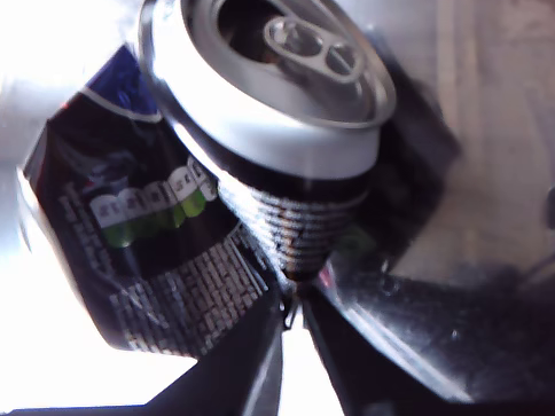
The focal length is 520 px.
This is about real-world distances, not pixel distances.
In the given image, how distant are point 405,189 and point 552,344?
5.0 centimetres

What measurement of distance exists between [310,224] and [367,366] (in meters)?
0.03

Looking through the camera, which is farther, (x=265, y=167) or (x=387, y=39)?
(x=387, y=39)

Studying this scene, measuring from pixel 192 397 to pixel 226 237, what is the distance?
55 millimetres

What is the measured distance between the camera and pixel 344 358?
0.305ft

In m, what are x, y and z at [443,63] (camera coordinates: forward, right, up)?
(0.136, 0.044, 0.038)

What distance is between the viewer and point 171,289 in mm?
129

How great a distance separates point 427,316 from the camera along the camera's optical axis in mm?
139

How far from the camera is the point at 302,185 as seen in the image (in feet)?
0.33

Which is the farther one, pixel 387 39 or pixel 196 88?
pixel 387 39

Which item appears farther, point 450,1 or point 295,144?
point 450,1

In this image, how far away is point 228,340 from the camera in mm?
101

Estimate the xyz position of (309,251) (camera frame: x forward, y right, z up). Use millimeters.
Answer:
(110, 7, -9)

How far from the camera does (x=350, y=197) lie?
106mm

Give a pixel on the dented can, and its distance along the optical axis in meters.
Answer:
(242, 149), 0.100 meters

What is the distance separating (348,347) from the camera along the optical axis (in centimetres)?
9.7

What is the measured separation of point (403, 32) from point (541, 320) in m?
0.08

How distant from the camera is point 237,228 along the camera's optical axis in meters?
0.13
